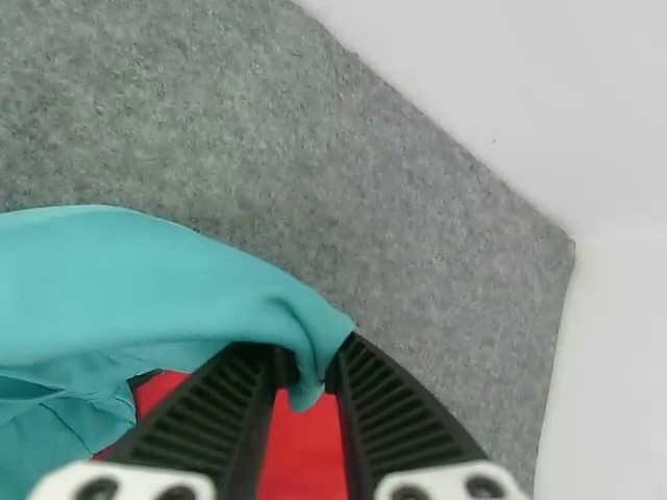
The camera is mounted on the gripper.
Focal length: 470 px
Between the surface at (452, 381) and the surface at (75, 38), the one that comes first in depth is the surface at (75, 38).
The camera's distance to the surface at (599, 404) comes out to 48.3 cm.
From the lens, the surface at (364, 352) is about 11.4 cm away.
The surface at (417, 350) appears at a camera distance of 42.4 cm.
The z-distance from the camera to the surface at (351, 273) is 39.6 cm.
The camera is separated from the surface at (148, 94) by 32.4 cm.
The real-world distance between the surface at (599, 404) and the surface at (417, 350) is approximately 21.6 cm.
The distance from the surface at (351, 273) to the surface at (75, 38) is 25.6 cm.
